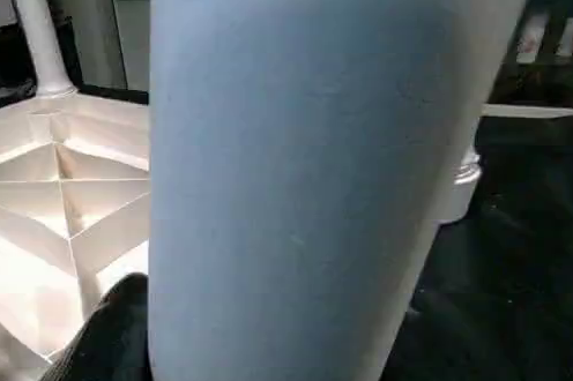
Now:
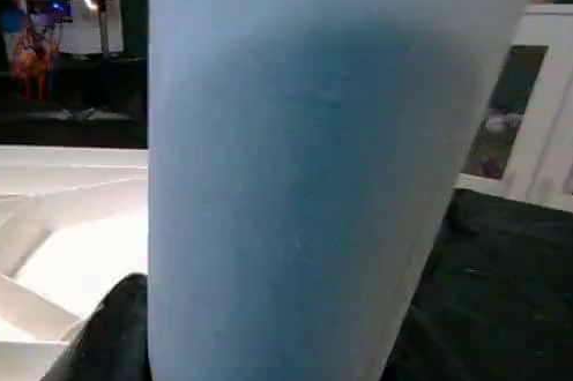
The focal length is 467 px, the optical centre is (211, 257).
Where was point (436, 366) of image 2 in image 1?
on the gripper
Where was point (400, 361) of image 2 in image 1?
on the gripper
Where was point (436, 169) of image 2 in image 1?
on the gripper
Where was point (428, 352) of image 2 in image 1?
on the gripper
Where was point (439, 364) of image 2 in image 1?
on the gripper
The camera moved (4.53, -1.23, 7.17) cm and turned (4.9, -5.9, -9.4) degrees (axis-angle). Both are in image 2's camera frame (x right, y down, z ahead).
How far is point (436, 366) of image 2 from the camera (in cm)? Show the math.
Match in image 1: it moves with the camera, so can't triangulate
Estimated depth ≈ 7.4 cm
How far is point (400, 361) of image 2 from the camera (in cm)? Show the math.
Match in image 1: it moves with the camera, so can't triangulate
Estimated depth ≈ 7.5 cm
